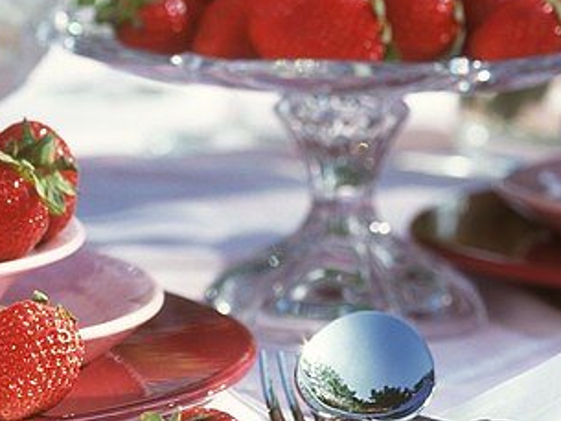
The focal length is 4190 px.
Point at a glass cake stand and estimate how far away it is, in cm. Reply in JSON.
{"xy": [343, 177], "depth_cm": 147.7}
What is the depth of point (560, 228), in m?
1.484
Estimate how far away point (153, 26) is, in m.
1.414
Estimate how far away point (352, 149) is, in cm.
147.1
